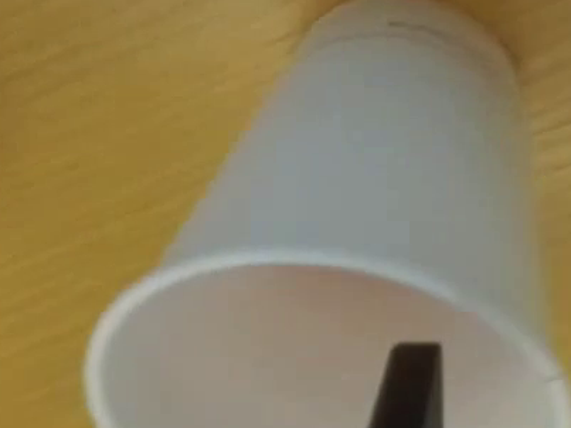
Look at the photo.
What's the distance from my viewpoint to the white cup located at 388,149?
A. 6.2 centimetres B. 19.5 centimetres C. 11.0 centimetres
B.
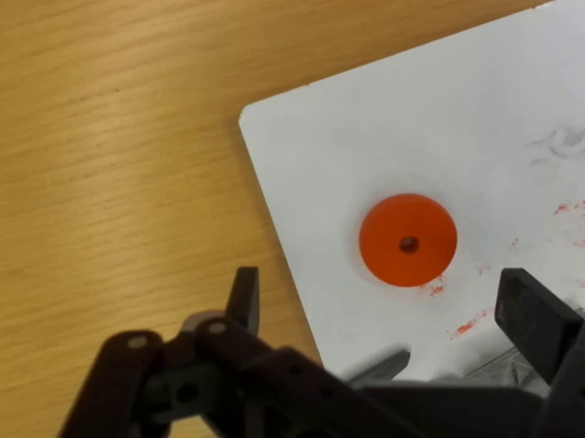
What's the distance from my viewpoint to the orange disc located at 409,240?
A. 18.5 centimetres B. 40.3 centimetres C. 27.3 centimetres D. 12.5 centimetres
A.
